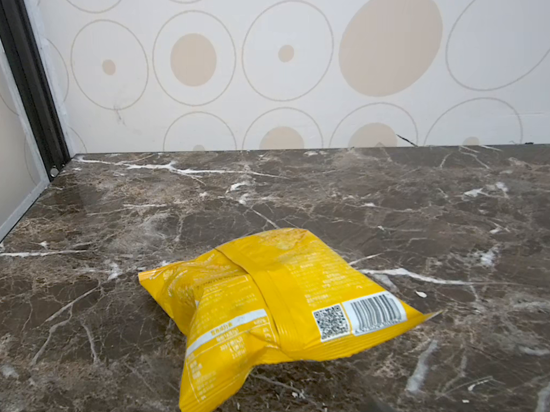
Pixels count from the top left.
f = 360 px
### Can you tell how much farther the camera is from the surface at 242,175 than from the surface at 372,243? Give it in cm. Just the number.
8.4

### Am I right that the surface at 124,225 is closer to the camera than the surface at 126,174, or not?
Yes

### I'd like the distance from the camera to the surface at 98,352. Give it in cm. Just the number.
21.9

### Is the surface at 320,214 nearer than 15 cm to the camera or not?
No

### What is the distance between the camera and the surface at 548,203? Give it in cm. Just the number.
38.4

